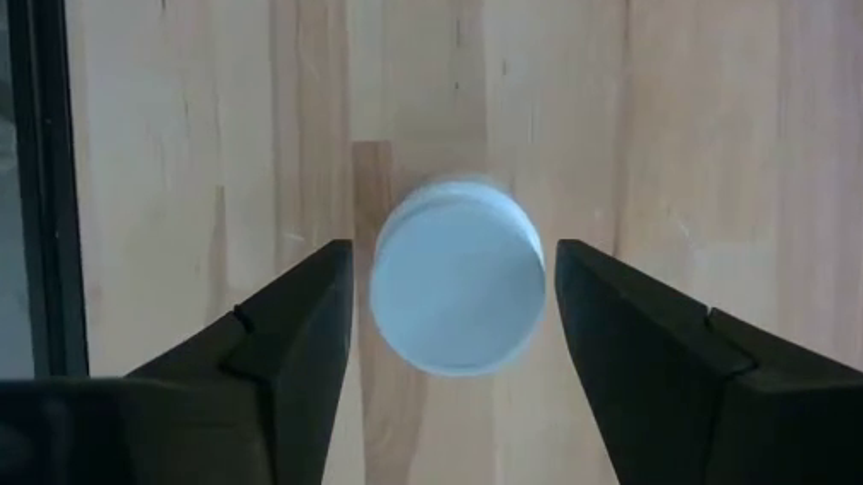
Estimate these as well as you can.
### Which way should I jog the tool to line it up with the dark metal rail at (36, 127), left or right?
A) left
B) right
A)

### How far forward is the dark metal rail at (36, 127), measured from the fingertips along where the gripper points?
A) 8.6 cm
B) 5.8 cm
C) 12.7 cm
A)

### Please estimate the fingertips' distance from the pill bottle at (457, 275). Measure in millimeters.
6 mm.

